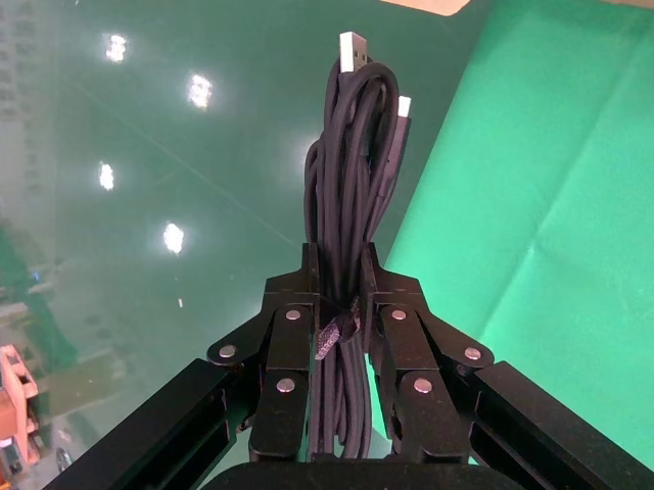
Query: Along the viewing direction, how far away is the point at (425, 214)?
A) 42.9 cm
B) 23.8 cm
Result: A
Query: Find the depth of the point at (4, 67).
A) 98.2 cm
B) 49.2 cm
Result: A
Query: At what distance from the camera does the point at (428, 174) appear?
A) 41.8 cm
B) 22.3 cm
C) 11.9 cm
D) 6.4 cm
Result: A
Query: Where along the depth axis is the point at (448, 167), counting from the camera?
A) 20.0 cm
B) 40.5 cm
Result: B
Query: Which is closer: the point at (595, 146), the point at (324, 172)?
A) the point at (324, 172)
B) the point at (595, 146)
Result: A
